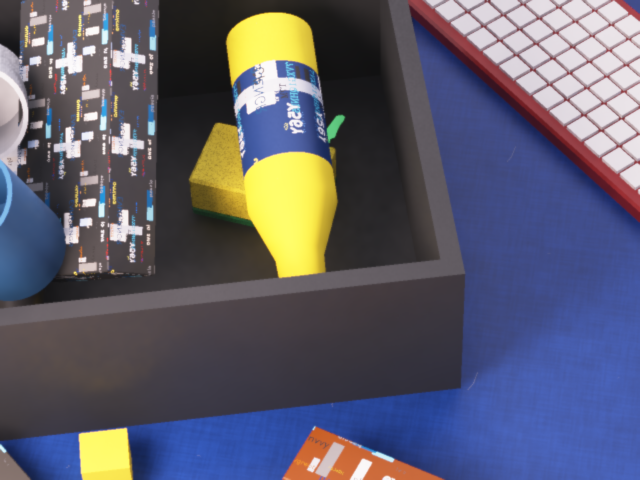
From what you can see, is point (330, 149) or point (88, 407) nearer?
point (88, 407)

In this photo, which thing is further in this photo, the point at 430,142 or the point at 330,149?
the point at 330,149

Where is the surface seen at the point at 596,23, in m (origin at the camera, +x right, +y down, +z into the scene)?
(0.206, -0.161, 1.571)

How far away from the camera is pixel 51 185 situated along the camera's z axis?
4.480 ft

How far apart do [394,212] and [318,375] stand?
0.562 ft

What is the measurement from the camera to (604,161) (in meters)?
1.486

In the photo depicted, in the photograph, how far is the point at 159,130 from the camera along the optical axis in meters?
1.534

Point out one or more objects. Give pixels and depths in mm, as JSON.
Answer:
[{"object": "box", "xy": [93, 129], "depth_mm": 1340}, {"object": "cube", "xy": [106, 455], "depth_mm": 1322}]

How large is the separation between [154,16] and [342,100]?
22.7 cm

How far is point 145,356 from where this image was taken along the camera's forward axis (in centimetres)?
131.7

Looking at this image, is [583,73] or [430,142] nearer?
[430,142]

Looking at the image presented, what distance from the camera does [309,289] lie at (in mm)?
1287

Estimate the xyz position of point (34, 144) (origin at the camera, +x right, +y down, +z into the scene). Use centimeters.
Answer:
(-18.7, -6.2, 138.1)

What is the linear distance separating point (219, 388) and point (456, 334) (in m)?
0.156

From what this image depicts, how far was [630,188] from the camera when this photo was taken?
4.826ft

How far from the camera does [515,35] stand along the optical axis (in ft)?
5.136

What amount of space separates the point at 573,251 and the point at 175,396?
30.0 cm

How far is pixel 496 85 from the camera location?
154.4 centimetres
